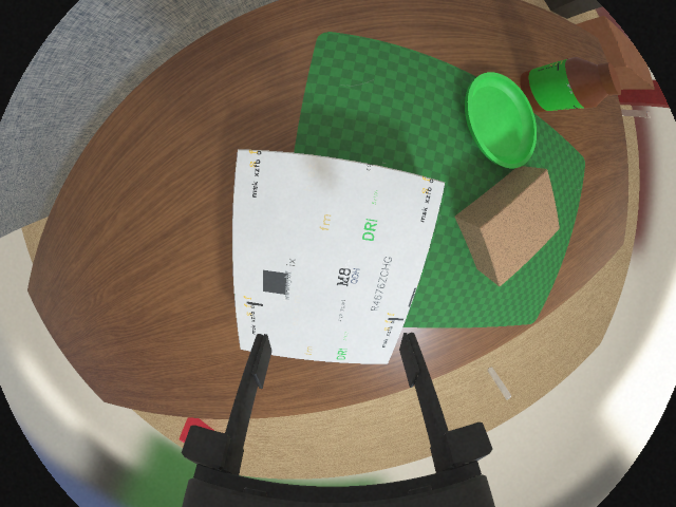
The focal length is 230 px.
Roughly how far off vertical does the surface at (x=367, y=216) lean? 90 degrees.
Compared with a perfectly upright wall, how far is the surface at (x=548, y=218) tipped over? 90 degrees.
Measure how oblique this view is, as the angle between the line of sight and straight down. 21 degrees.
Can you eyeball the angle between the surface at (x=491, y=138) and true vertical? 90 degrees.
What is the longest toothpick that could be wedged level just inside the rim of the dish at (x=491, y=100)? 8.9 cm.
